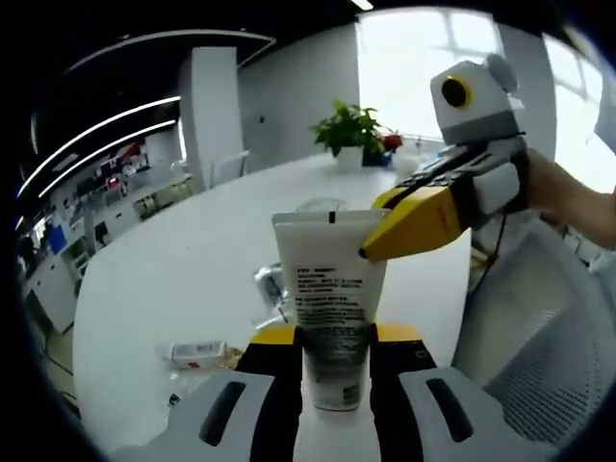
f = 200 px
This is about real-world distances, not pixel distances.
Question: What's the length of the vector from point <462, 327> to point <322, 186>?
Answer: Just about 0.690 metres.

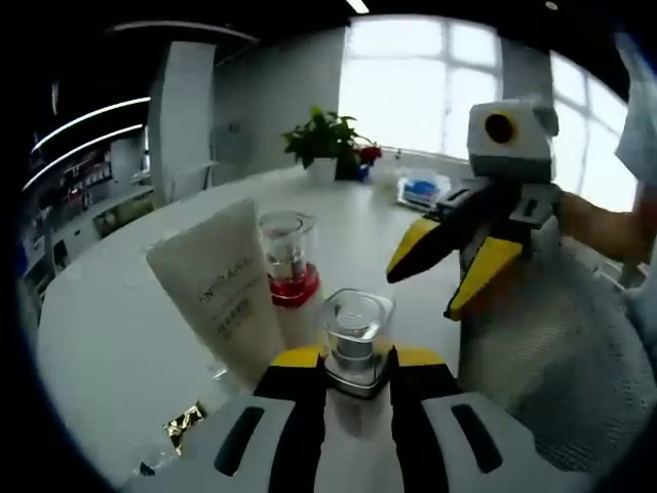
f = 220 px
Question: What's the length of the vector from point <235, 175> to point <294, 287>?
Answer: Just about 3.232 metres.

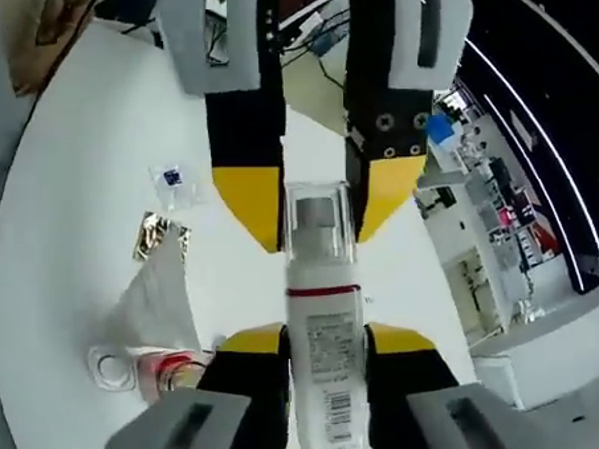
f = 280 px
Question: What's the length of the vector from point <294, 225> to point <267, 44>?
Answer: Just about 0.064 metres.

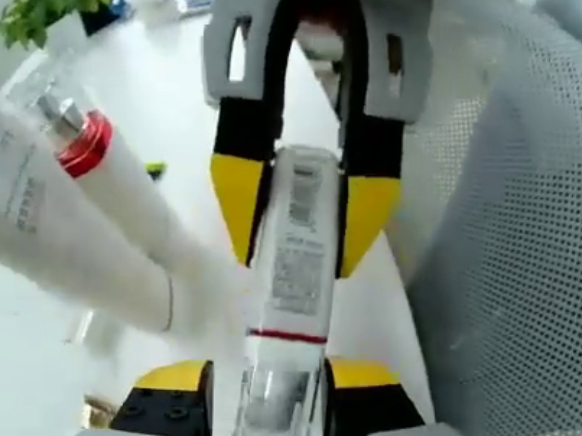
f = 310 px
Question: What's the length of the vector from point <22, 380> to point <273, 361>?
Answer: Just about 0.260 metres.

